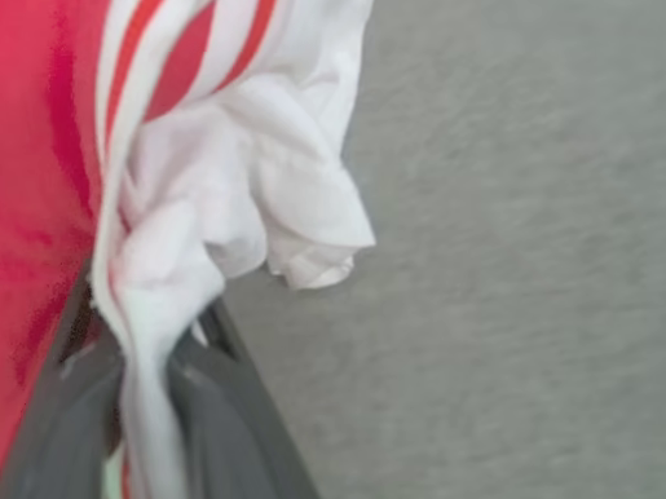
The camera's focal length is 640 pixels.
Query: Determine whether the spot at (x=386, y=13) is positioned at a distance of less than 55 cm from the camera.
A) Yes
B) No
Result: A
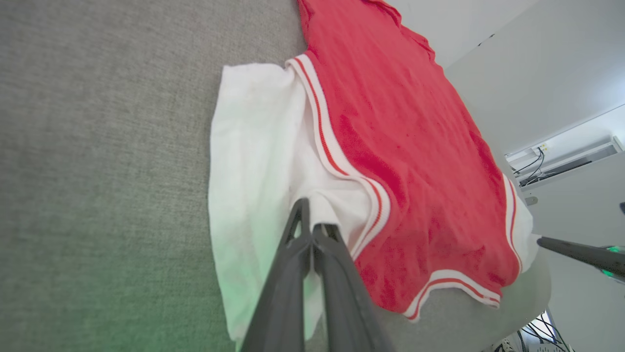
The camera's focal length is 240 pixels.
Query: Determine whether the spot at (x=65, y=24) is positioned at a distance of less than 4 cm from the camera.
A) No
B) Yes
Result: A
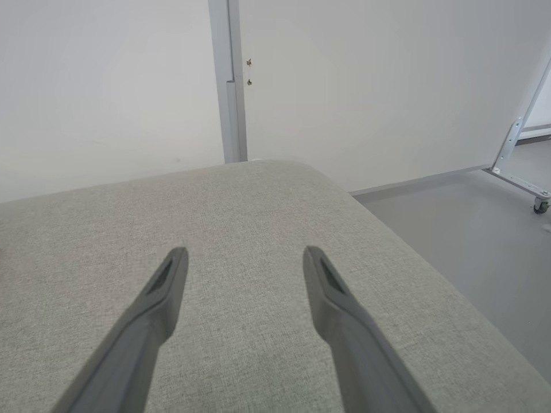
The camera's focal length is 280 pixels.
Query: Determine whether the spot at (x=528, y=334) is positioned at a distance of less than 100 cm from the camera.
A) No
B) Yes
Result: B
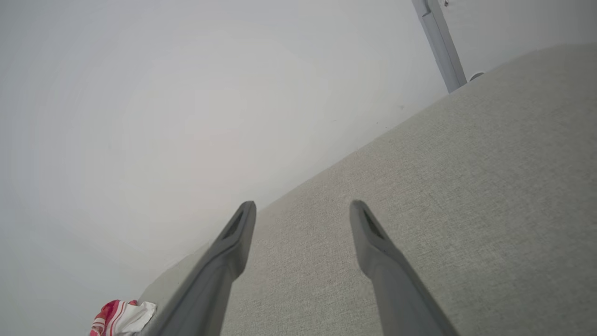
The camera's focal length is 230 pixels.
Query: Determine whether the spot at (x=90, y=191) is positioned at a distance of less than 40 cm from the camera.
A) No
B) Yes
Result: A
